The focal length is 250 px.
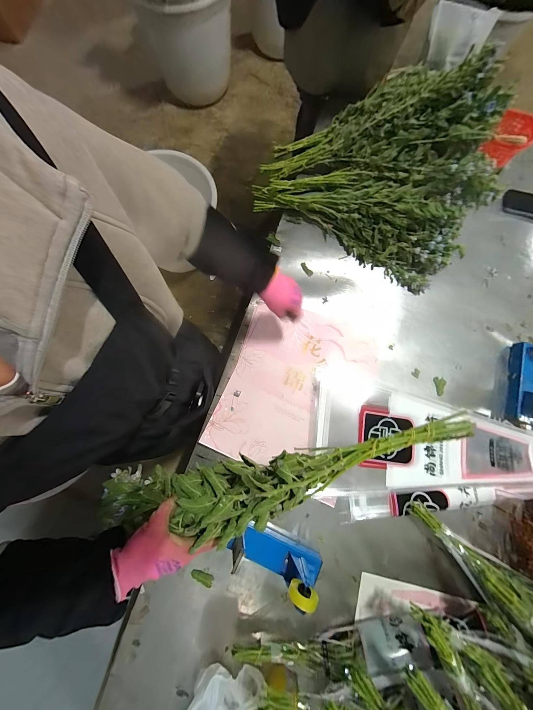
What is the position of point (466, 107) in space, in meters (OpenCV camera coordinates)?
(0.477, -0.593, 0.593)

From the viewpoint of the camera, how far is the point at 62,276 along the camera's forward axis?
16.3 centimetres

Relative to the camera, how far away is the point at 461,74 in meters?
0.590

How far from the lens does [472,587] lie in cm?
57.5

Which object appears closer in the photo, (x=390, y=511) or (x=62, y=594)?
(x=62, y=594)

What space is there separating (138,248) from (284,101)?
2.437m

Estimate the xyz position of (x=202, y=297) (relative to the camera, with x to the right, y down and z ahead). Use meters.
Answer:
(-0.393, -0.357, 1.525)

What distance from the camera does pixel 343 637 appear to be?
510mm

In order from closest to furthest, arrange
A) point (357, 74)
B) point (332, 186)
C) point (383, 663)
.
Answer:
point (383, 663) → point (332, 186) → point (357, 74)

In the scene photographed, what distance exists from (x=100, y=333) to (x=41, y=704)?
2.597 feet

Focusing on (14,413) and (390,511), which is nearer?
(14,413)

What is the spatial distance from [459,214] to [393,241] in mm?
156

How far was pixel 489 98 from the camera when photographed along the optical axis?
56.8 cm

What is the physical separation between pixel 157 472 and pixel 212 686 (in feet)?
1.262

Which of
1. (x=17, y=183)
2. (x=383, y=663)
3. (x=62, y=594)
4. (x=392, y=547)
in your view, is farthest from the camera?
(x=392, y=547)

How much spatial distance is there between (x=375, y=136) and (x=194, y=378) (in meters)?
0.790

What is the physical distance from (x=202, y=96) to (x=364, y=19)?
69.55 inches

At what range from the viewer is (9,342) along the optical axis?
0.160m

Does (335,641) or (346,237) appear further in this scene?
(346,237)

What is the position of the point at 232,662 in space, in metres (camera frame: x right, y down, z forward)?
(-0.069, 0.625, 0.503)

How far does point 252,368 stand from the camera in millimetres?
644

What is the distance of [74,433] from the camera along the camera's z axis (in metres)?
0.246

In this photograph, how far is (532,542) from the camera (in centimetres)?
55.6
